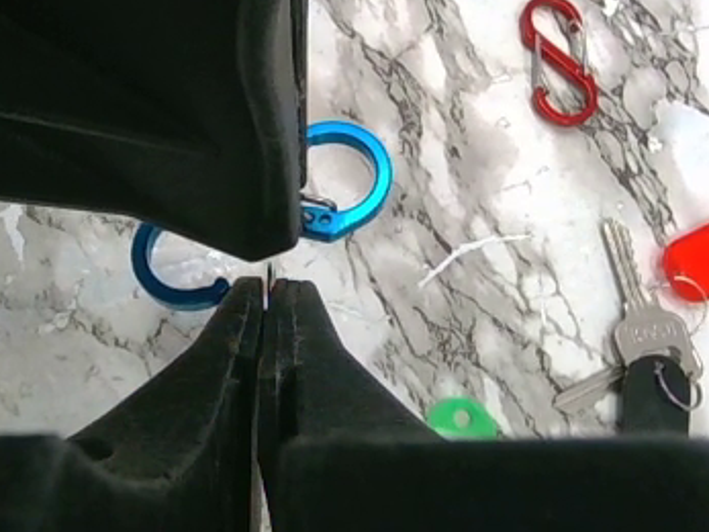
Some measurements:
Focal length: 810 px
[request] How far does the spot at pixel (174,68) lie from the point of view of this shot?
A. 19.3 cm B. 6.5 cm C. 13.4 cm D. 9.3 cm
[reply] D. 9.3 cm
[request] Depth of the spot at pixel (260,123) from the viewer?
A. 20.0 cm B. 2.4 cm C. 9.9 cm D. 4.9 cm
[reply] C. 9.9 cm
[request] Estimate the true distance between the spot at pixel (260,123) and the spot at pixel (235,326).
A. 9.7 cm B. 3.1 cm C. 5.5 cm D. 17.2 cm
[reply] B. 3.1 cm
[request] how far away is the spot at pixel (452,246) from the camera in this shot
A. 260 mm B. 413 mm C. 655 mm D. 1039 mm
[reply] A. 260 mm
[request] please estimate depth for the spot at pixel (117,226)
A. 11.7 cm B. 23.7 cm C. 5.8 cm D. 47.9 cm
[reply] B. 23.7 cm
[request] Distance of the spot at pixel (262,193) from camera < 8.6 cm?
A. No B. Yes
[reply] A. No
